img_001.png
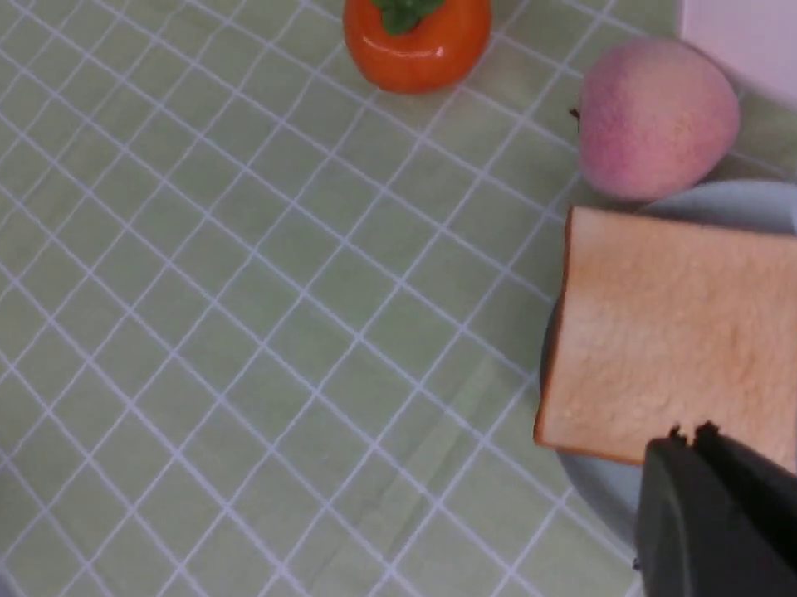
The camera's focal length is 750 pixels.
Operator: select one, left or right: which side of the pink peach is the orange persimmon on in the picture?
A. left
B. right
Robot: A. left
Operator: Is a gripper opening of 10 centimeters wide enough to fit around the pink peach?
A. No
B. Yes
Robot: B. Yes
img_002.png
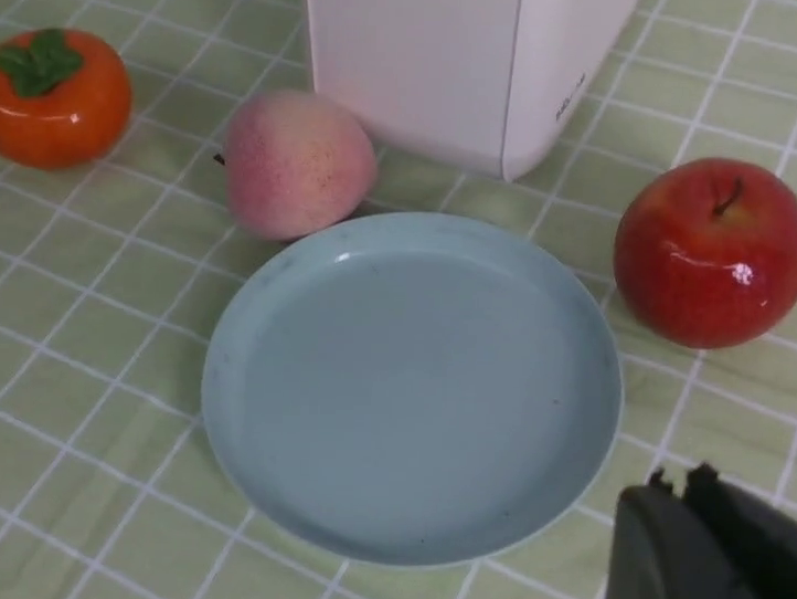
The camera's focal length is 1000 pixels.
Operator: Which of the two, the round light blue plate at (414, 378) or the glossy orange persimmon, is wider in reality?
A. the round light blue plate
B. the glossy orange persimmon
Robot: A. the round light blue plate
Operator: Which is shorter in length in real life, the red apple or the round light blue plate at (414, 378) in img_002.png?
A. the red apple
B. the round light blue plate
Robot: A. the red apple
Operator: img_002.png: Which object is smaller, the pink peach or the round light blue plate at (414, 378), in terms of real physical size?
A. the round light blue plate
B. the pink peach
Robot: B. the pink peach
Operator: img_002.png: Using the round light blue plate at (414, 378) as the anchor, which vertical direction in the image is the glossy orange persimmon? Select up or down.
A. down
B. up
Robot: B. up
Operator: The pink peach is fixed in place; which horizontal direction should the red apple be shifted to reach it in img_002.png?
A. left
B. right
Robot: A. left
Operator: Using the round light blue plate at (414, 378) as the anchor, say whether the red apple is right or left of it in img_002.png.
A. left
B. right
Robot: B. right
